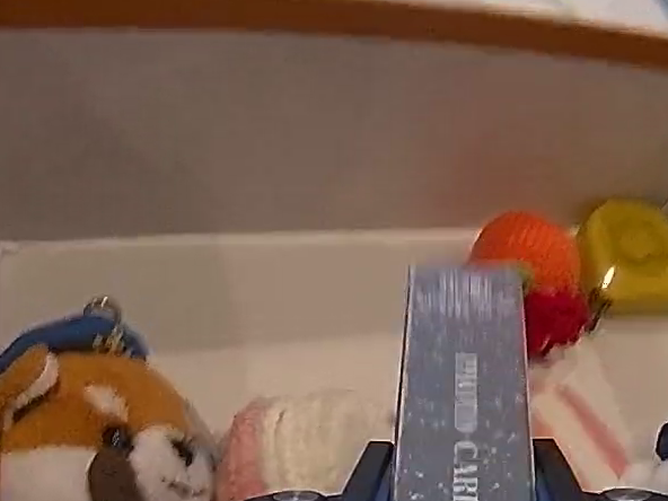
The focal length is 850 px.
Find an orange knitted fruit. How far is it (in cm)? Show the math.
Location: (516, 237)
Edges: (482, 230), (580, 272)
Span in the image = √((580 - 482)² + (272 - 230)²) = 107 px
Actual span ≈ 4.0 cm
Distance from the camera = focal length × actual span / span in the image = 850 × 4.0 / 107 = 31.8 cm
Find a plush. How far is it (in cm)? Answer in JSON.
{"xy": [82, 425], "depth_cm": 18.5}
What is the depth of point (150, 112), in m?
0.25
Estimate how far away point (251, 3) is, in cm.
22.6
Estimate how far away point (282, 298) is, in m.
0.30
